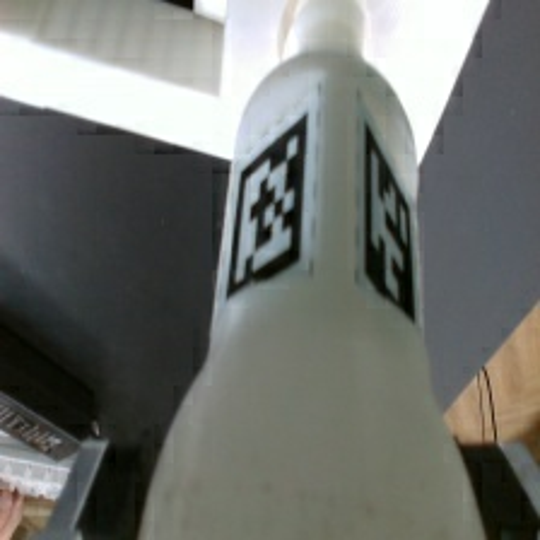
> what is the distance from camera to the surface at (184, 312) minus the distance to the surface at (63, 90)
5.5 inches
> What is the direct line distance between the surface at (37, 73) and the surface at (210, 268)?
5.3 inches
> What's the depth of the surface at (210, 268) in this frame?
10.9 inches
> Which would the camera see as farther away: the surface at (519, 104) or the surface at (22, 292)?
The surface at (22, 292)
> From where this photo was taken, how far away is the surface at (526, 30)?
7.1 inches
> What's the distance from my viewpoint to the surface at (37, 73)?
6.4 inches
